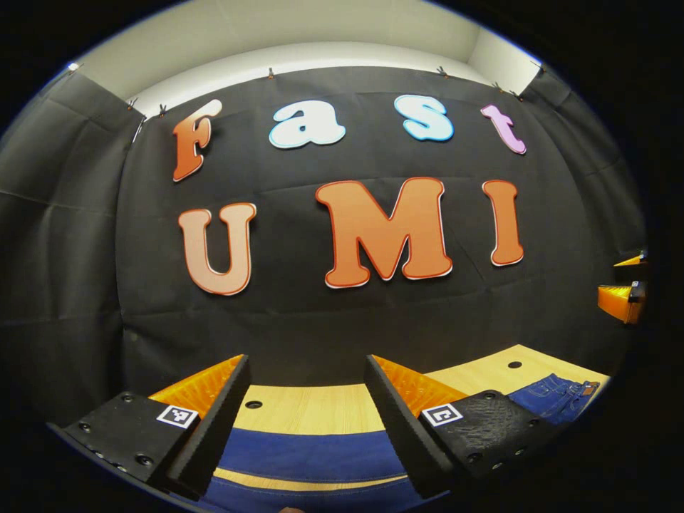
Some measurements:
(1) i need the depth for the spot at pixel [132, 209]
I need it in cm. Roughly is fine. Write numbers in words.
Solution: Fifty-nine centimetres.
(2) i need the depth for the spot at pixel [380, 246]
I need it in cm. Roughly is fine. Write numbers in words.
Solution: Sixty centimetres.
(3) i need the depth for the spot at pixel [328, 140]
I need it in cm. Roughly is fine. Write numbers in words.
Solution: Sixty-two centimetres.
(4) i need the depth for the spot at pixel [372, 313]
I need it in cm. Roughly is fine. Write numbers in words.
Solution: Sixty-three centimetres.
